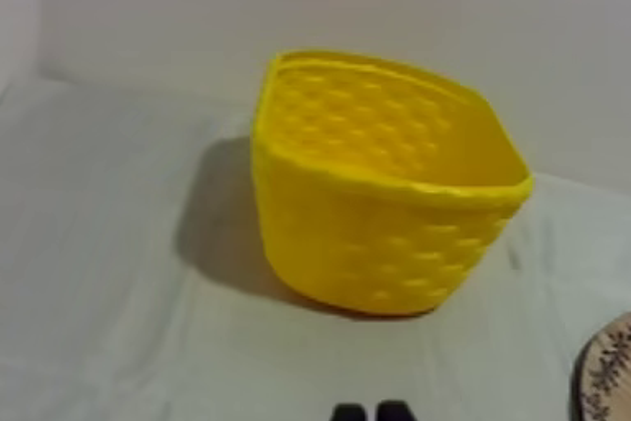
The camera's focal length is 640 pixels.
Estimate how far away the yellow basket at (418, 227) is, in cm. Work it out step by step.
Physical span ~ 16.9 cm
Edge pixels: (254, 159), (511, 216)
Apparent span = sqrt((511 - 254)**2 + (216 - 159)**2) = 263 px
Distance from the camera = focal length * physical span / apparent span = 640 * 16.9 / 263 = 41.1 cm
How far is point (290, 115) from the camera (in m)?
0.543
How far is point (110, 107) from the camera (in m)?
0.618
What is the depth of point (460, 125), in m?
0.546
